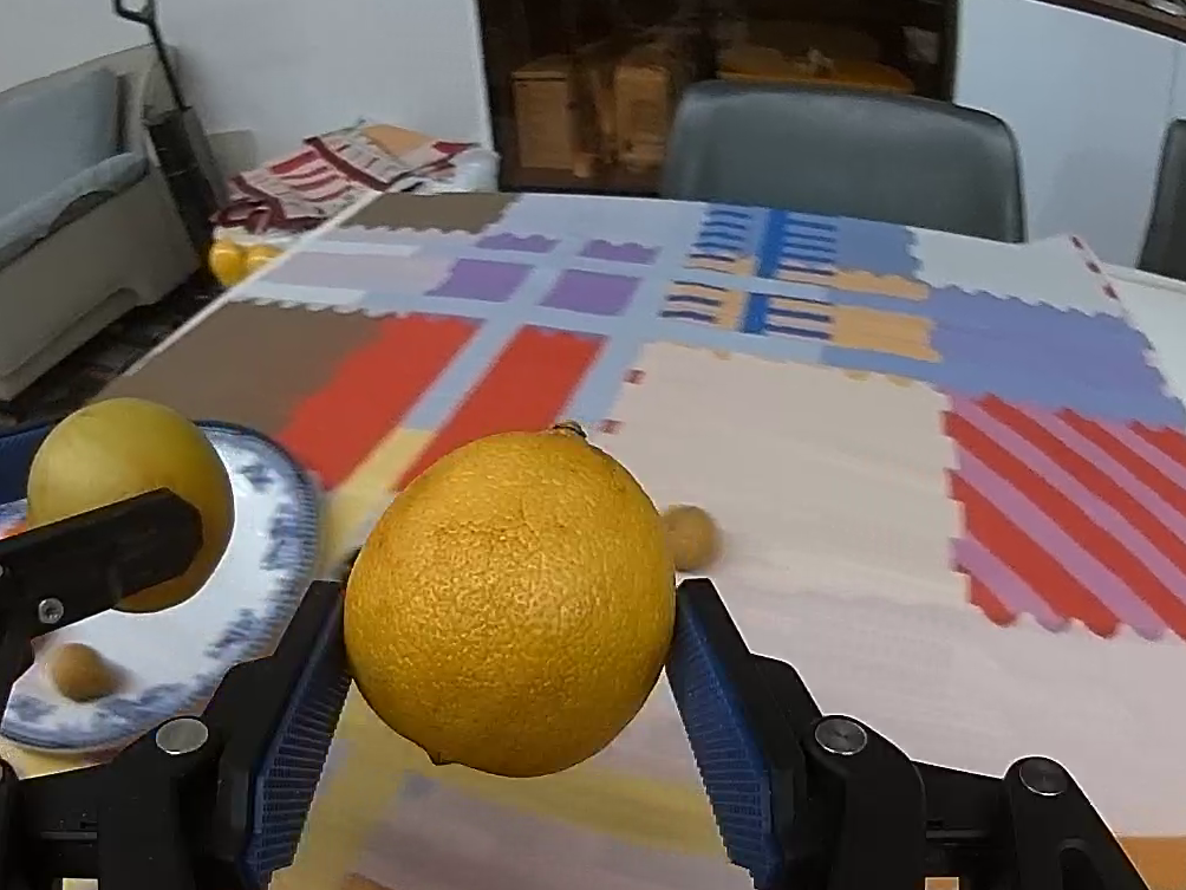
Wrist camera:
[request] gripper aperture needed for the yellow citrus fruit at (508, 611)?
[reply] Roughly 47 mm.
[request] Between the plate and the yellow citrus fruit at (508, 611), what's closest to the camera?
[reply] The yellow citrus fruit is closer.
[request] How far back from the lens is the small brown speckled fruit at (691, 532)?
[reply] That's 297 mm.
